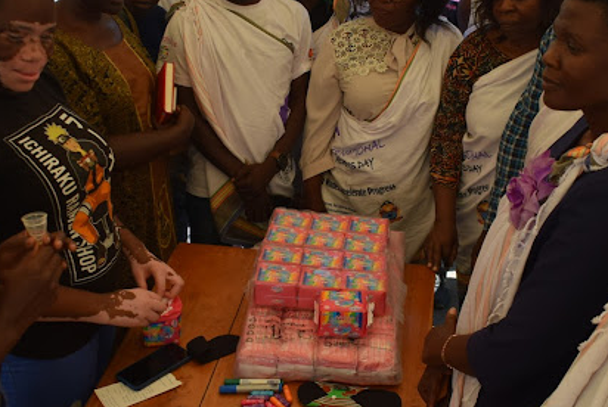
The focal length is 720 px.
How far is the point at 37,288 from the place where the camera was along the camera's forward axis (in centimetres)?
136

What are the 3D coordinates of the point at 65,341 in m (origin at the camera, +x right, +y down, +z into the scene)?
(-0.58, 0.34, 1.79)

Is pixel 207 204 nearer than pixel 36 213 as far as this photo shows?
No

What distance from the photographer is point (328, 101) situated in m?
2.82

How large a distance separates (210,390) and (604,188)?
1.07 m

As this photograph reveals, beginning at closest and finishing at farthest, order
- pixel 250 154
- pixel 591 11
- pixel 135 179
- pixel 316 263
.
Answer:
pixel 591 11, pixel 316 263, pixel 135 179, pixel 250 154

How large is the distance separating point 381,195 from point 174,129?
0.84 meters

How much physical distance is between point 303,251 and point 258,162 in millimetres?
882

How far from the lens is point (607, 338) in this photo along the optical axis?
1119mm

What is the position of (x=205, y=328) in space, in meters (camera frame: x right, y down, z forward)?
(-0.28, 0.35, 2.05)

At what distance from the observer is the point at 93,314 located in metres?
1.70

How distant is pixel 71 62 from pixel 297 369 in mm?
1127

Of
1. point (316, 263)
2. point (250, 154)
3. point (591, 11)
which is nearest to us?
point (591, 11)

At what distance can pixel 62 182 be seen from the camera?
1.67 meters

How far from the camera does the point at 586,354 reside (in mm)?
1144

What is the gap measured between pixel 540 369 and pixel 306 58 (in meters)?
1.89

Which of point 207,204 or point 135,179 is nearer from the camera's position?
point 135,179

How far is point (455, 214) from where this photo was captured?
2.68 meters

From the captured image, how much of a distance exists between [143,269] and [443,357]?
87cm

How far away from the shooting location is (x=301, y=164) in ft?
9.68

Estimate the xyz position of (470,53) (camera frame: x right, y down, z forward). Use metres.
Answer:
(0.58, -0.52, 2.51)

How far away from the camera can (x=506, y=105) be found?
8.01ft

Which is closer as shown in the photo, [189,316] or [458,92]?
[189,316]
